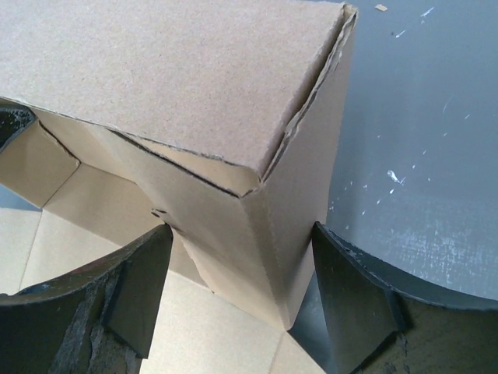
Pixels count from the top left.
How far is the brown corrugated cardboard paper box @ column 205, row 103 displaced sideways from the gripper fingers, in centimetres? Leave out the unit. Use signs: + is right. -0.8
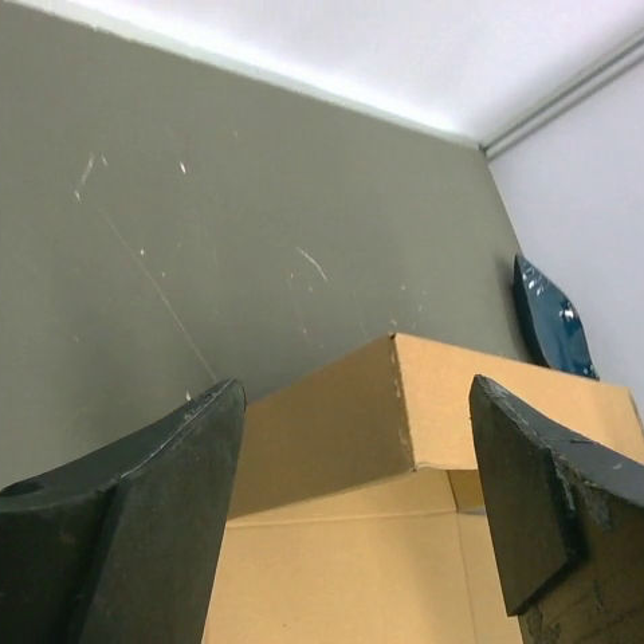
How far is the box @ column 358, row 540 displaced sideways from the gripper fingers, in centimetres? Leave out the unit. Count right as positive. 0.4
